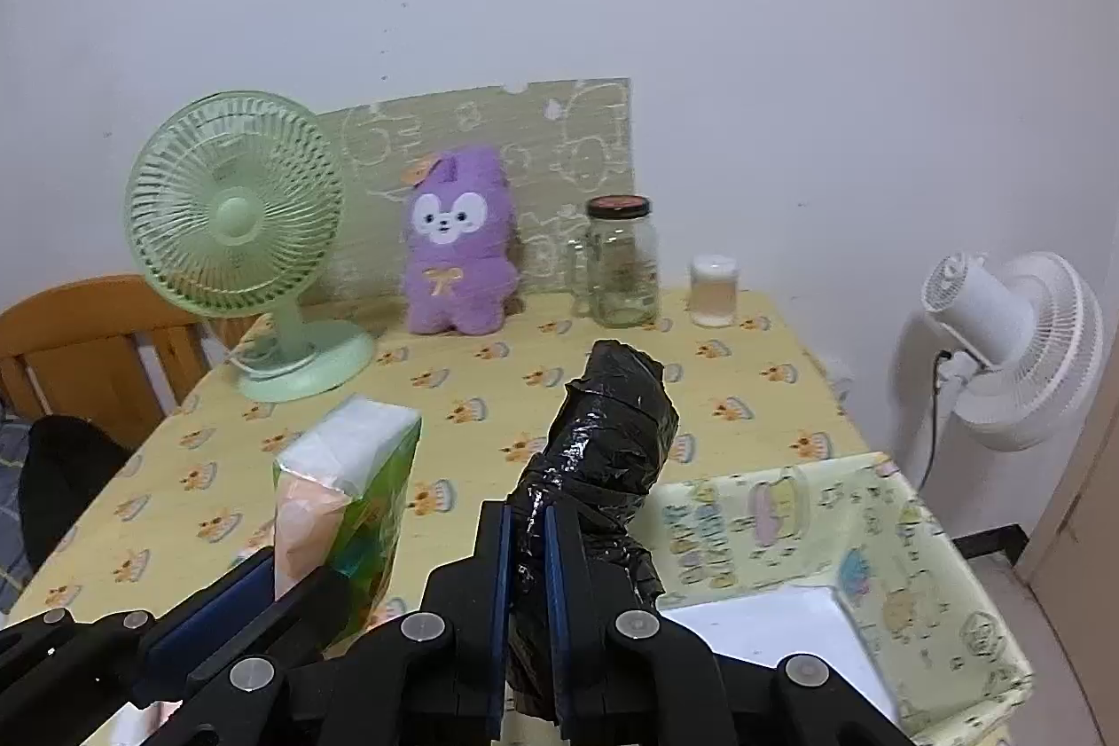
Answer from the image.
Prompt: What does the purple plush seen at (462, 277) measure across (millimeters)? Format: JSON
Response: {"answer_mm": 118}

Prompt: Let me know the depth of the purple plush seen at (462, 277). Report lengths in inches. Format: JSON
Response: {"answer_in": 23.7}

